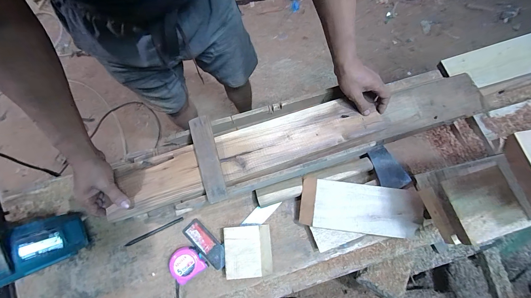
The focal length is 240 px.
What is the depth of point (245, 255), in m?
0.51
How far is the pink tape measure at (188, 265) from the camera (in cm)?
51.1
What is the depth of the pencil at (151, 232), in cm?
54.7
